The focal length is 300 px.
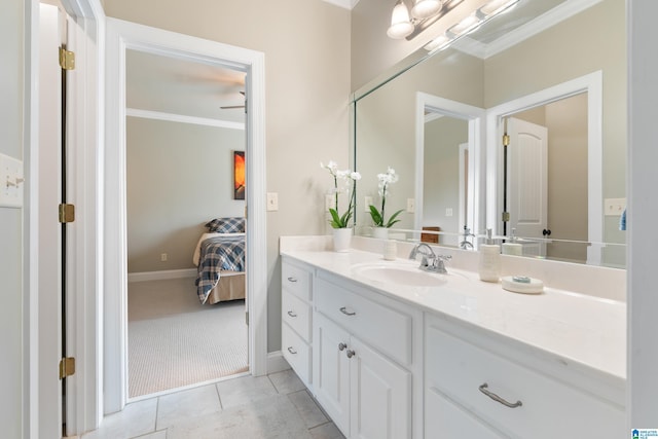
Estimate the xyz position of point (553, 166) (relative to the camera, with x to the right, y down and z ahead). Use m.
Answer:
(0.83, -0.20, 1.12)

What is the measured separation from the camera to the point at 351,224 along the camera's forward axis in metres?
2.31

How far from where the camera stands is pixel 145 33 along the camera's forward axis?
66.5 inches

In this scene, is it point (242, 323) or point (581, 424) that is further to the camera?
point (242, 323)

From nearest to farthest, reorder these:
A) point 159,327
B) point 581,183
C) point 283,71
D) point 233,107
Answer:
point 581,183 < point 283,71 < point 159,327 < point 233,107

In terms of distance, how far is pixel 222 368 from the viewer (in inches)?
81.4

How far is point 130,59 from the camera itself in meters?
3.00

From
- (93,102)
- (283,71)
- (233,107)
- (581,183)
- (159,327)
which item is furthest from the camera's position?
(233,107)

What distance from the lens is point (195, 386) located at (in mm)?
1859

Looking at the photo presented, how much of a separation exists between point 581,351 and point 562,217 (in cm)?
69

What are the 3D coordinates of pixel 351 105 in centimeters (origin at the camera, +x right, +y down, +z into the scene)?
(17, -87, 231)

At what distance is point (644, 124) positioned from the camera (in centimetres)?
34

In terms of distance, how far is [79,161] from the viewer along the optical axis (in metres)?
1.46

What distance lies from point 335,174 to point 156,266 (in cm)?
384

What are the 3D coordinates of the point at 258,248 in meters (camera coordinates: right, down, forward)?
(-0.46, 0.19, 1.97)

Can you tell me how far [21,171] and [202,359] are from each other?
1.87 m

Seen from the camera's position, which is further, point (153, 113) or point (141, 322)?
point (153, 113)

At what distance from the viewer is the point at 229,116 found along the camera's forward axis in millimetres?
4820

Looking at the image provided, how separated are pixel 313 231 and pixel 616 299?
1607mm

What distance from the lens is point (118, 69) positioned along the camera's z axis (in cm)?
162

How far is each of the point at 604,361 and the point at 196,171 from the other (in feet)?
17.0

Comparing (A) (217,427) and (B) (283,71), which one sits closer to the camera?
(A) (217,427)

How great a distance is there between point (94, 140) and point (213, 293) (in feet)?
7.35
